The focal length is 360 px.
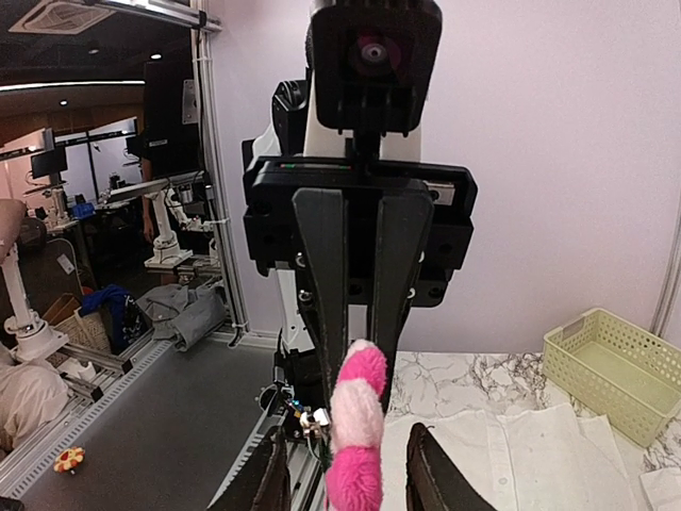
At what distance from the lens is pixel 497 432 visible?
490 mm

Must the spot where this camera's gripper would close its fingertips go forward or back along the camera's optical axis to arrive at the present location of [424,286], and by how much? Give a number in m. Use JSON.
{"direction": "forward", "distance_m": 0.077}

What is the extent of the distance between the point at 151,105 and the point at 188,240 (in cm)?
73.6

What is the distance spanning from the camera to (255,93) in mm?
672

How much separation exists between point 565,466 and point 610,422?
138 millimetres

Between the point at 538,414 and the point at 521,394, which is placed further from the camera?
the point at 521,394

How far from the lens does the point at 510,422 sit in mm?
509

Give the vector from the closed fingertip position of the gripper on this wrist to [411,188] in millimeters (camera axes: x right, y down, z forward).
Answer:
(25, -78, 43)

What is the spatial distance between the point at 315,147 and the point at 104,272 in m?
3.887

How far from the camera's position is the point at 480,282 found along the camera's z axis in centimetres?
70.3

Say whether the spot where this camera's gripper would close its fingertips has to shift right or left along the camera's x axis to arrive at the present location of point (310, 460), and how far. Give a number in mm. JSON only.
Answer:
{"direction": "left", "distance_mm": 51}

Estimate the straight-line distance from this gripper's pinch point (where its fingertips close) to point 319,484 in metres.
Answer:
0.466

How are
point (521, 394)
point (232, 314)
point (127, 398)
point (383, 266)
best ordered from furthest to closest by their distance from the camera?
1. point (232, 314)
2. point (127, 398)
3. point (521, 394)
4. point (383, 266)

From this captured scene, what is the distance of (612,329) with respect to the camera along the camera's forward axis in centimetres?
61.8

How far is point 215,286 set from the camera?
0.909 m

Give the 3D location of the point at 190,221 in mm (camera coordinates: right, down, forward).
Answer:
(-559, -119, 1263)

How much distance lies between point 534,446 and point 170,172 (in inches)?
39.34

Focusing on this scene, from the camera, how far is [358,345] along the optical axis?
0.104m

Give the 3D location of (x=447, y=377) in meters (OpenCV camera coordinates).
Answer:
(0.201, 0.235, 0.648)

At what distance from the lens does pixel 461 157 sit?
2.058 ft

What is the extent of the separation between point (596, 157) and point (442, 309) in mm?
446

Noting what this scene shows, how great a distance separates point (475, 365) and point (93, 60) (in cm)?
518.9

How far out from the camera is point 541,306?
688mm

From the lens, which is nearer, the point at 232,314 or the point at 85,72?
the point at 232,314

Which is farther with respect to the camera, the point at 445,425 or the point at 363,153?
the point at 445,425

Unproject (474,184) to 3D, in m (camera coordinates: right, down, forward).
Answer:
(0.058, -0.031, 0.151)

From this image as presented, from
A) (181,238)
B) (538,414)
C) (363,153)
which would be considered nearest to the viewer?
(363,153)
